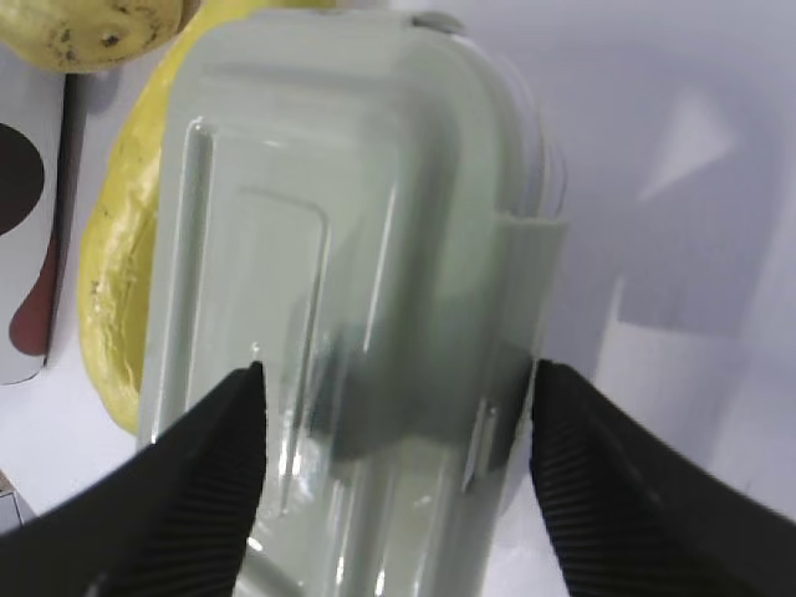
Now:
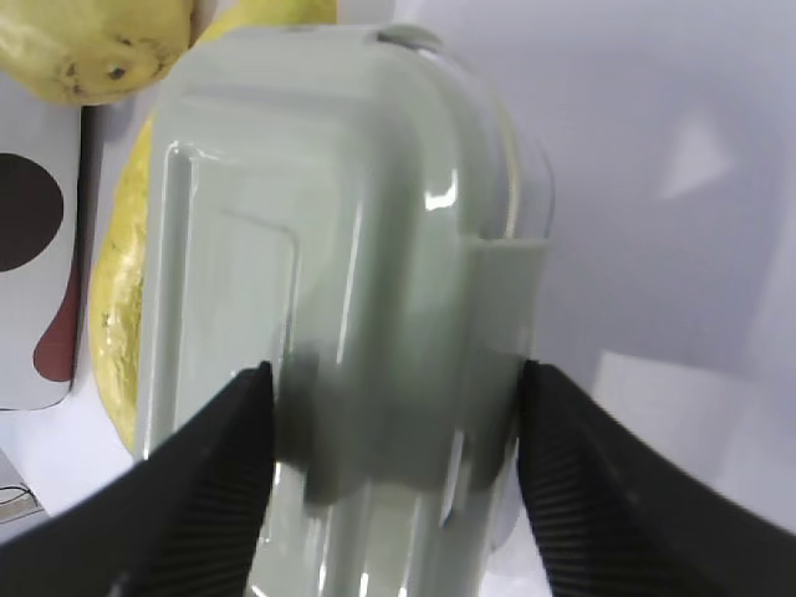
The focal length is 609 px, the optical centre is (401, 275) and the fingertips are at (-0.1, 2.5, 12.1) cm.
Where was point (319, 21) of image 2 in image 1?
[327, 6]
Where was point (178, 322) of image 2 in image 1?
[194, 295]
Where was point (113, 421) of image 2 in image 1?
[99, 391]
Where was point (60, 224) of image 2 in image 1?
[40, 194]
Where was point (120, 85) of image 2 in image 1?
[112, 53]
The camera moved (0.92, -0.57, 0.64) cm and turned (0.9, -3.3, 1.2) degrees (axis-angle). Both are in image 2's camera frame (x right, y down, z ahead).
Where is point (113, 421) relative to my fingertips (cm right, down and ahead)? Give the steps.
In image 1: (99, 391)
Lens distortion: small
Without the rotation = (99, 391) rotated by (-0.9, 3.3, -1.2) degrees = (143, 404)
Parallax in x = 143 - 113 = 30 px
Pixels from centre = 143 - 401 = -258 px
Depth = (focal length × move right - pixels from centre × move ahead) / parallax = (609 × 0.92 - (-258) × 0.64) / 30 = (560.28 - (-165.12)) / 30 = 725.4 / 30 = 24.2 cm
Right of the camera ≈ -11.3 cm
Down from the camera ≈ 5.7 cm
Offset = (right, down, depth) - fingertips = (-11.3, 5.7, 24.2) - (-0.1, 2.5, 12.1) = (-11.2, 3.2, 12.1) cm
Would closing now pinch that exact spot? no
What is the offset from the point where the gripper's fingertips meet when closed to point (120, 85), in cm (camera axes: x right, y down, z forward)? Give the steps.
In image 1: (112, 53)
Lens distortion: small
Without the rotation = (112, 53) rotated by (-0.9, 3.3, -1.2) degrees = (151, 75)
Parallax in x = 151 - 120 = 31 px
Pixels from centre = 151 - 401 = -250 px
Depth = (focal length × move right - pixels from centre × move ahead) / parallax = (609 × 0.92 - (-250) × 0.64) / 31 = (560.28 - (-160)) / 31 = 720.28 / 31 = 23.2 cm
Right of the camera = (x - centre x) × depth / focal length = (120 - 401) × 23.2 / 609 = -10.7 cm
Down from the camera = (y - centre y) × depth / focal length = (85 - 275) × 23.2 / 609 = -7.2 cm
Offset = (right, down, depth) - fingertips = (-10.7, -7.2, 23.2) - (-0.1, 2.5, 12.1) = (-10.6, -9.7, 11.1) cm
Would closing now pinch that exact spot? no
